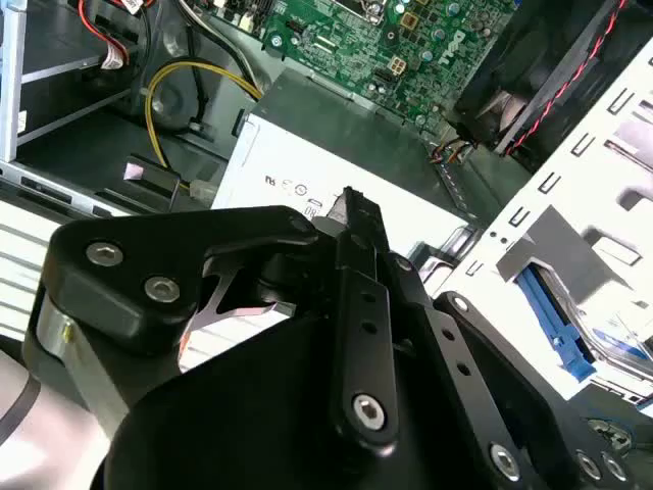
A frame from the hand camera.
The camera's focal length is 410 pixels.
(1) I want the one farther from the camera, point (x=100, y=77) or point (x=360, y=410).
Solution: I think point (x=100, y=77).
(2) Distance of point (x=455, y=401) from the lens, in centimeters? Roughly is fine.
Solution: Maybe 7 centimetres.
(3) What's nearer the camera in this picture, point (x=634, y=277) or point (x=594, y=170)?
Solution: Point (x=594, y=170) is closer to the camera.
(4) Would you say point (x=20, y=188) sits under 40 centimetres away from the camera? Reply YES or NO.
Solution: YES
